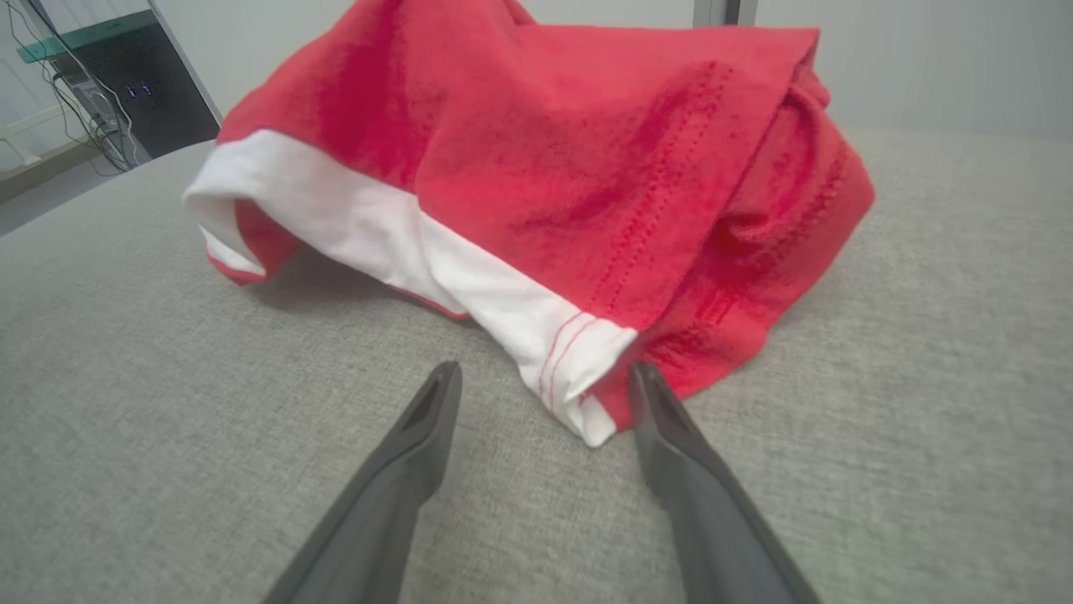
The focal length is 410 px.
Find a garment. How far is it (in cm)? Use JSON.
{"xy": [593, 183], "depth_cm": 9.8}
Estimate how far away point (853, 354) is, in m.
0.104
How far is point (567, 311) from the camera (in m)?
0.100
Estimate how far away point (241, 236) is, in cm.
12.3
